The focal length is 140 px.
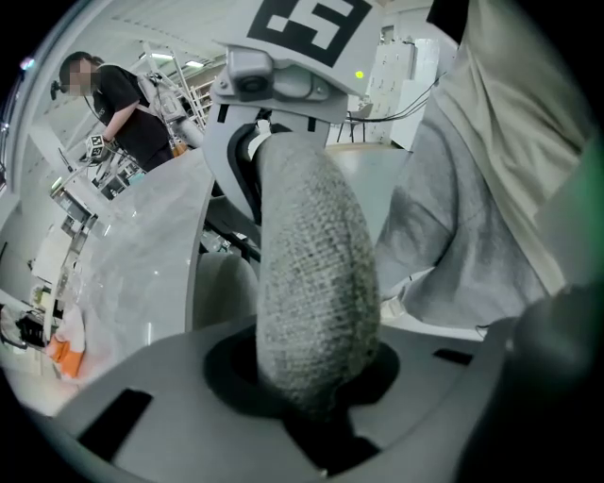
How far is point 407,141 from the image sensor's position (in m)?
1.528

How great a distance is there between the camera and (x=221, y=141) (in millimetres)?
100

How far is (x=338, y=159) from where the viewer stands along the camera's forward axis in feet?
5.142

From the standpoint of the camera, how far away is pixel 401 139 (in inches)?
63.15

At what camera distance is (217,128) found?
0.301 feet

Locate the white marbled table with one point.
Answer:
[142, 236]

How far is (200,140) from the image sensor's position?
148.3 centimetres
